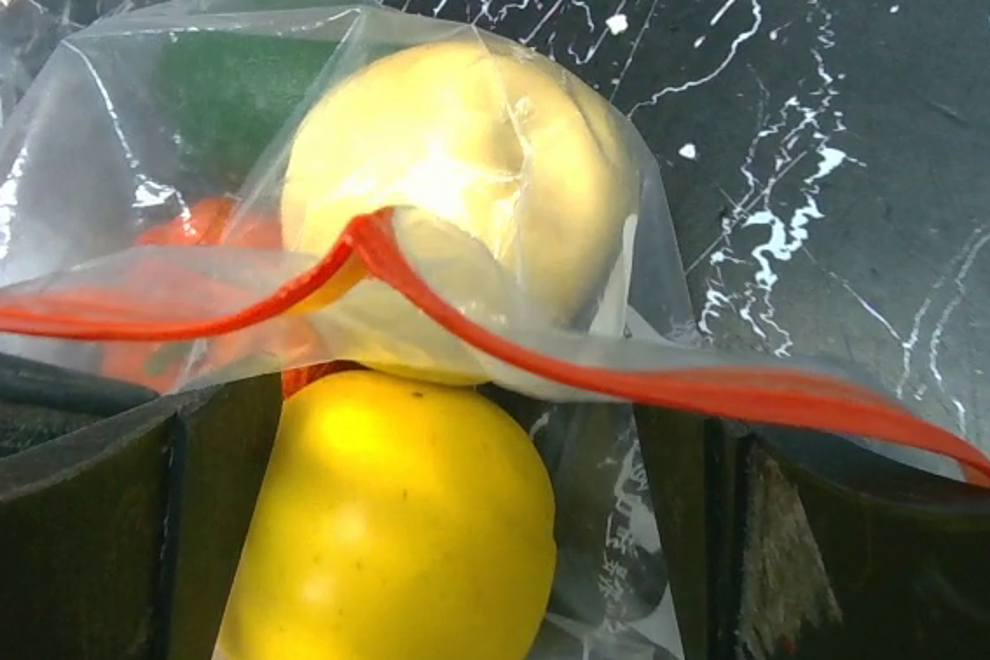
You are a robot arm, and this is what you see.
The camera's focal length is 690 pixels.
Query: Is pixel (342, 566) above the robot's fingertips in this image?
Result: No.
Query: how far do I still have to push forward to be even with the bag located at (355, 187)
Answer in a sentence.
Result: It's 0.022m.
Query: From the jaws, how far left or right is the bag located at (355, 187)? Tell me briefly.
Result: 0.019m to the left, roughly.
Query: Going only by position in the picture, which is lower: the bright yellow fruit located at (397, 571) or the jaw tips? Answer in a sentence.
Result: In the picture, the bright yellow fruit located at (397, 571) appears lower than the jaw tips.
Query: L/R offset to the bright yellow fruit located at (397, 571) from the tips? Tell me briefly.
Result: 0.010m to the left, approximately.
